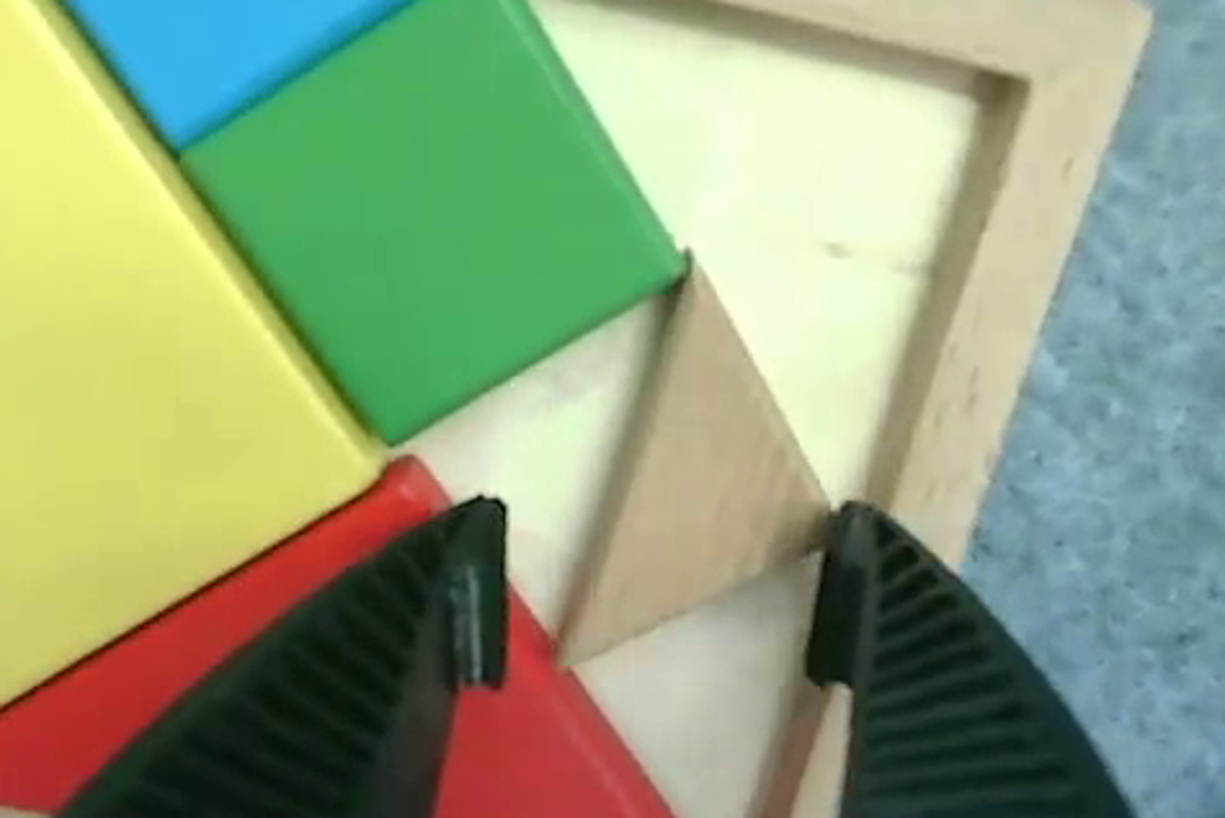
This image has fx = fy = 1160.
(1) If someone looked at this image through the back of the sheet, on which side of the plain wood-coloured triangle at <715, 501> would they see the green square, right or left?
Solution: right
(2) For the green square to have a smaller x coordinate than the plain wood-coloured triangle at <715, 501>, which way must the x-axis increase across the image: left or right?
Solution: right
(3) If this photo were printed on thin paper, held up to a light and viewed from the back, on which side would the yellow triangle at <114, 424> be: left or right?
Solution: right
(4) If only the left half of the picture were blacked out, would the yellow triangle at <114, 424> be mostly blacked out too?
Solution: yes
